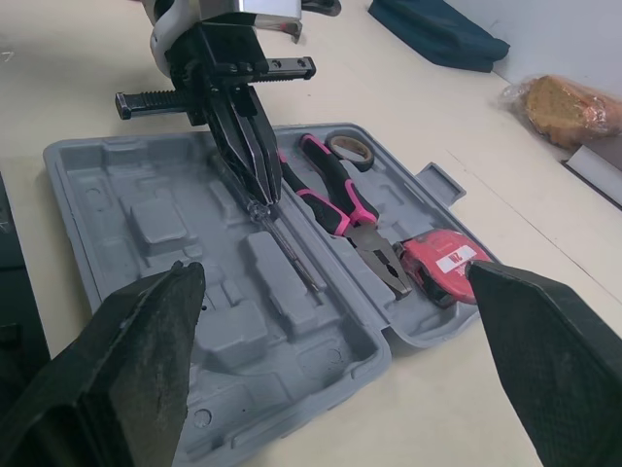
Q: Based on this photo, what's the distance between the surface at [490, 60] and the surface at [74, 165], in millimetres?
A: roughly 733 millimetres
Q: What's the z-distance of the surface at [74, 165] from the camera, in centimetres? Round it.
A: roughly 23 centimetres
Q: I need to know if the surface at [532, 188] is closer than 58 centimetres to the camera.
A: yes
